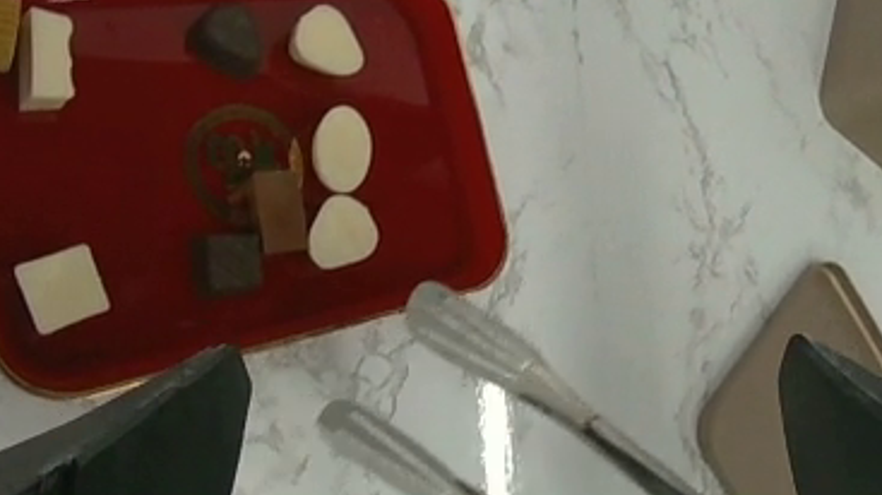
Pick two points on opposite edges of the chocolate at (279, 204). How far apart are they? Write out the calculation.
Physical size ≈ 3.6 cm
Opposite edges: (279, 171), (279, 253)
Apparent size = 253 - 171 = 82 px
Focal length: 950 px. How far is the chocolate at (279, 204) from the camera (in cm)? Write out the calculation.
Depth = focal length * physical size / apparent size = 950 * 3.6 / 82 = 41.7 cm
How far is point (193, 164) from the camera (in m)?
0.407
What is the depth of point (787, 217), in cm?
64.5
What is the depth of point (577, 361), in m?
0.519
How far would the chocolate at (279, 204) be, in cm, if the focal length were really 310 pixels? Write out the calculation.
Depth = focal length * physical size / apparent size = 310 * 3.6 / 82 = 13.6 cm
